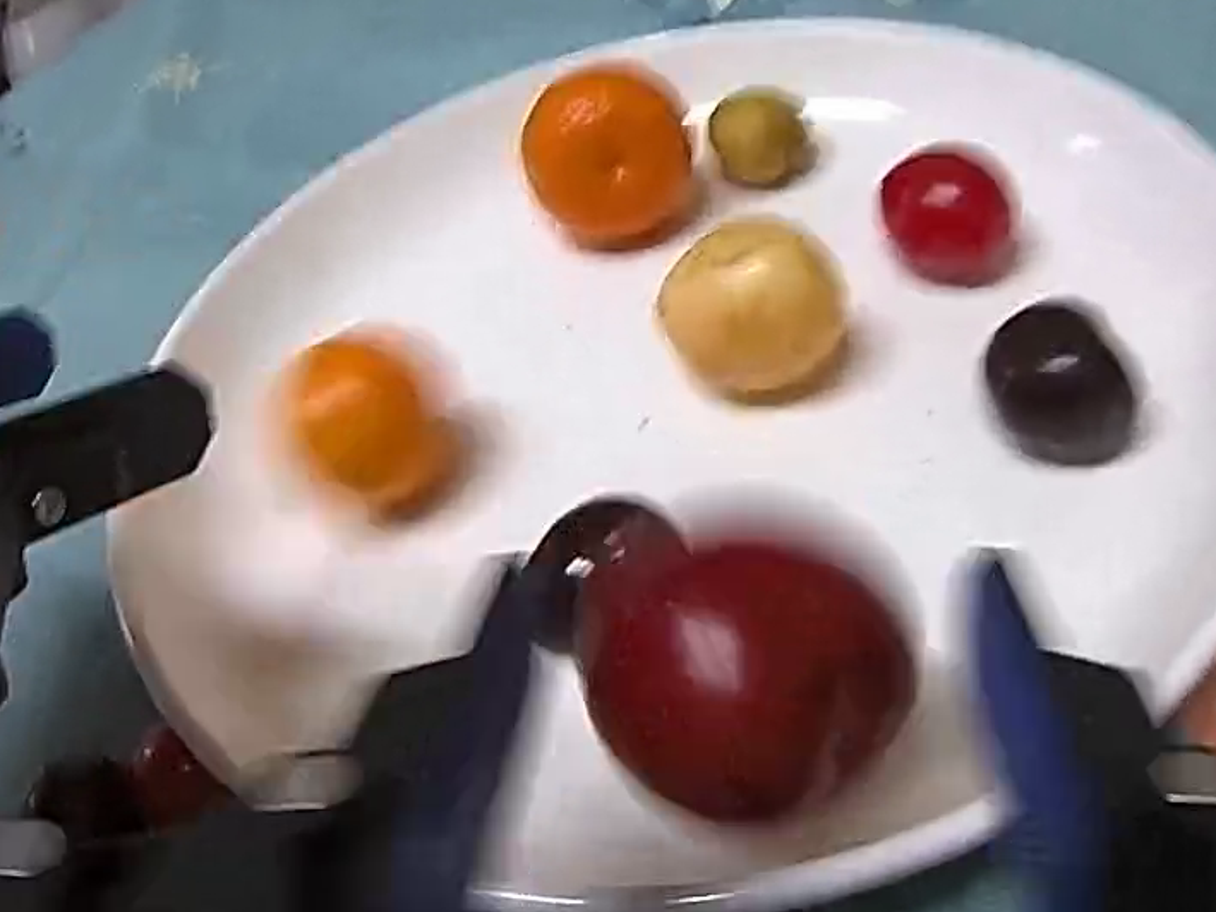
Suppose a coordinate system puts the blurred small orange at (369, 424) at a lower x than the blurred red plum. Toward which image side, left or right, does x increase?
right
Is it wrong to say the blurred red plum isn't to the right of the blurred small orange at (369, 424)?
yes
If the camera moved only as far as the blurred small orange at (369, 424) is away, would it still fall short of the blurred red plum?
no
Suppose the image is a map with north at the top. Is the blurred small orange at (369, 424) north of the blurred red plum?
yes
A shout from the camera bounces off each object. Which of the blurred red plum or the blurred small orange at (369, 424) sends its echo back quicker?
the blurred red plum
